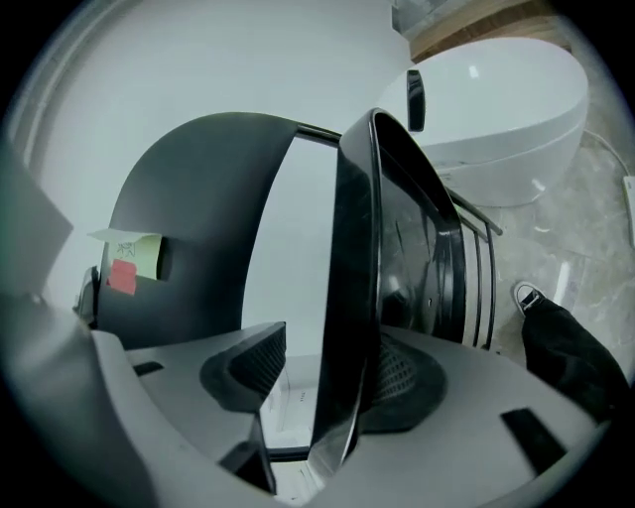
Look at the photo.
straight-line distance the surface at x=300, y=292 to the surface at x=272, y=233:
269 millimeters
nearer the camera, the surface at x=297, y=162 or the surface at x=315, y=368:
the surface at x=315, y=368
measured depth of the surface at x=300, y=292:
620 millimeters
